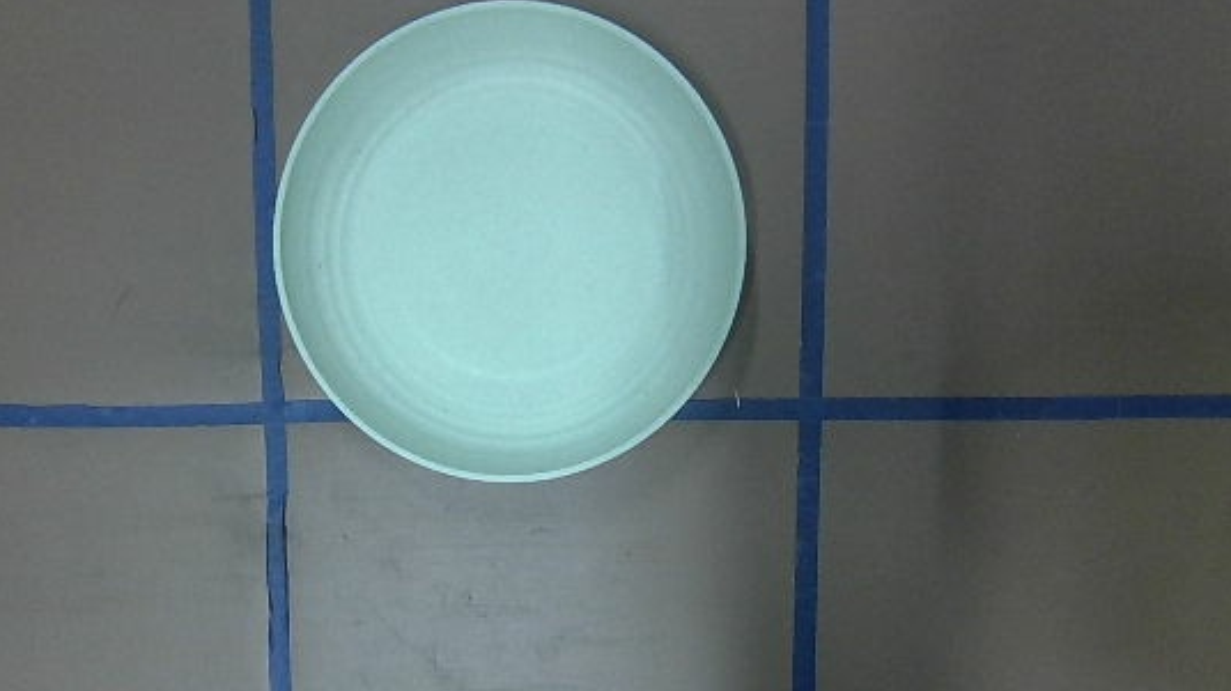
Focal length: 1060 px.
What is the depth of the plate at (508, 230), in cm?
44.2
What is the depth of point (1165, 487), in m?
0.459
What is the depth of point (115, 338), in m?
0.491
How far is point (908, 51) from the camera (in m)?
0.449
